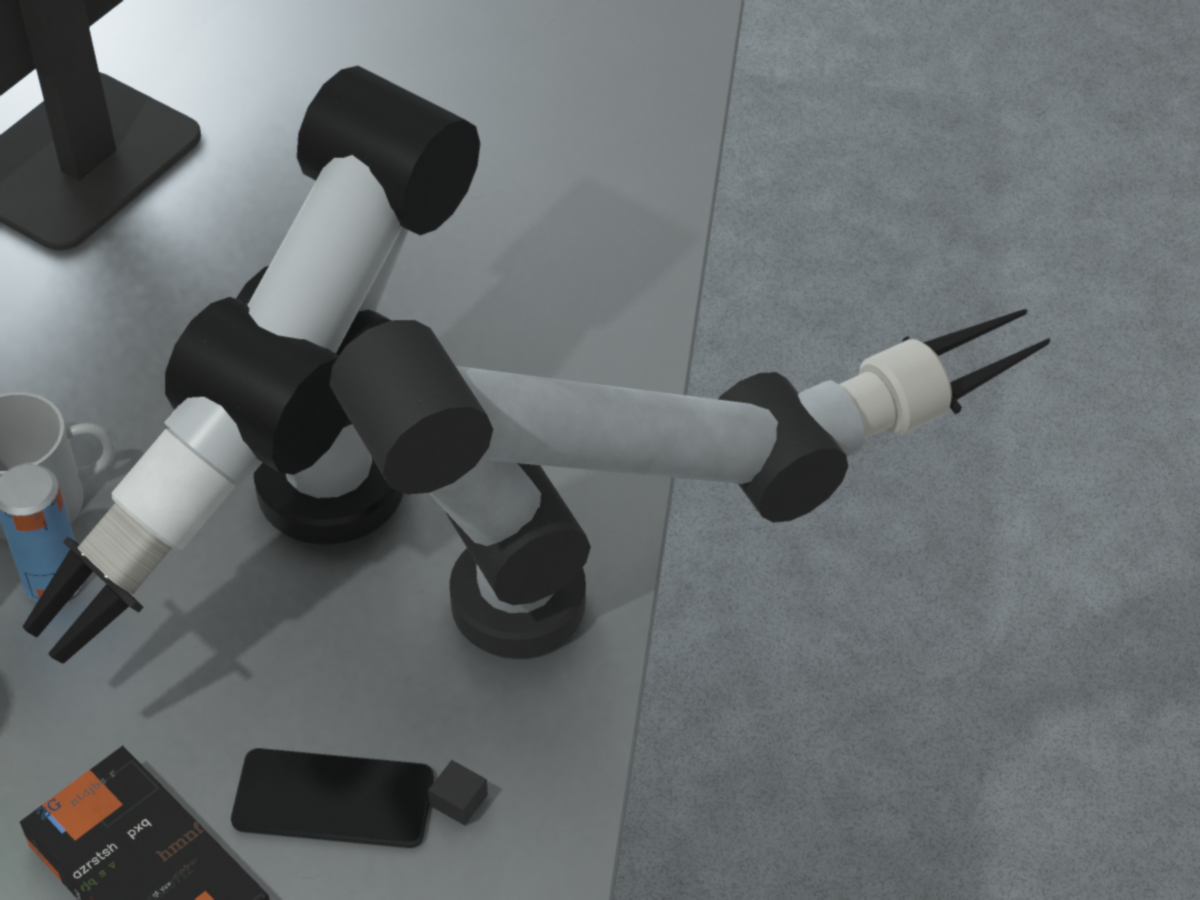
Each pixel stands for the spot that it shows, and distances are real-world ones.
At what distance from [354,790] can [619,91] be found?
87.8 cm

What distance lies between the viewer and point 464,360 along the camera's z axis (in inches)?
80.68

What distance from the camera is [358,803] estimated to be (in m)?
1.74

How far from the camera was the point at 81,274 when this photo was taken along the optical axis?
6.936 feet

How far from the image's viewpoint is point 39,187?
7.137ft

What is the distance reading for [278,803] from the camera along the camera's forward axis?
68.41 inches

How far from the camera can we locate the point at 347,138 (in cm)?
171.8

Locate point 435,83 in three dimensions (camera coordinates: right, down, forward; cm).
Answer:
(-17.4, -38.8, 229.5)

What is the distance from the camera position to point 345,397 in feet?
5.25

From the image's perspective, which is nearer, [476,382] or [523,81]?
[476,382]

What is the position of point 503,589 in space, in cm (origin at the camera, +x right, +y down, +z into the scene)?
(-7.8, 11.3, 175.4)

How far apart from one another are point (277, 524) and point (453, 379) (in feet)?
1.29

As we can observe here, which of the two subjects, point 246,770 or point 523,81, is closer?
point 246,770

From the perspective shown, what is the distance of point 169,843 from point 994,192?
2040 millimetres

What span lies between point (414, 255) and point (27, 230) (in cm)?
38.3

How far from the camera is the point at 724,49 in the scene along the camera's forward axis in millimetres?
2335

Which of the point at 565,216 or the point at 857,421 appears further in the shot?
the point at 565,216
